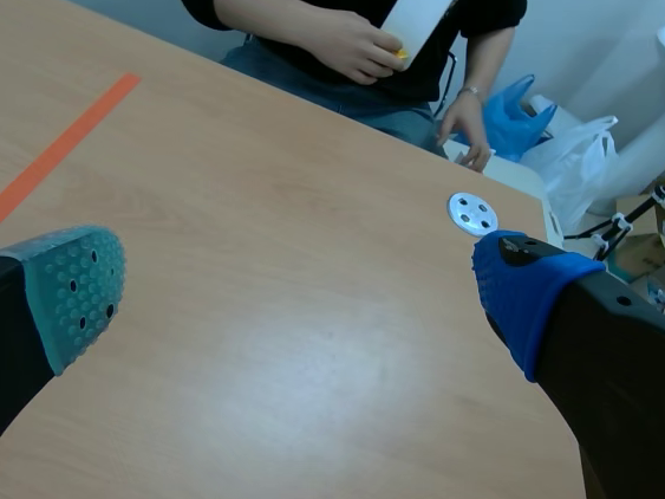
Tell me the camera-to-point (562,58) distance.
1897 mm
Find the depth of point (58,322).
97 mm
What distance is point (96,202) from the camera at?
443 mm
